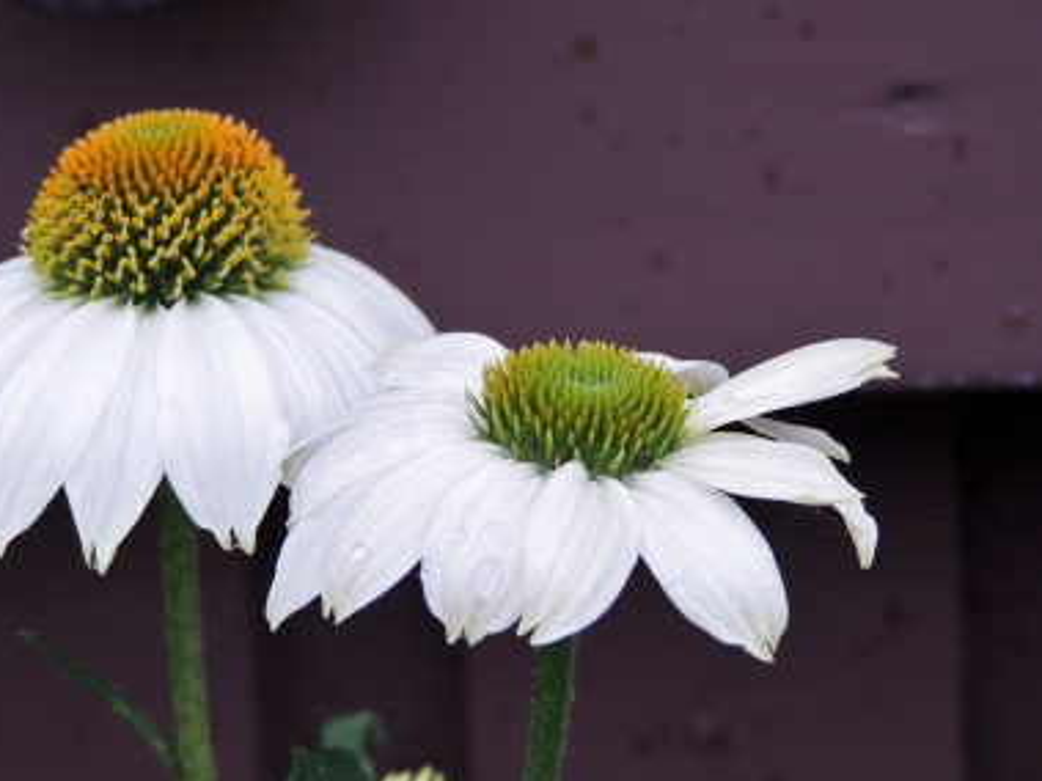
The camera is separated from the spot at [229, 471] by 254 millimetres.
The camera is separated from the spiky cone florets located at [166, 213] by 287 millimetres.
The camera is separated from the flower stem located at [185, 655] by 274 millimetres.
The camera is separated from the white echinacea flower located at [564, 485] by 230 millimetres.
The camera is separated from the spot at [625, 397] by 247 millimetres.
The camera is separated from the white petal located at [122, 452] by 255 millimetres.
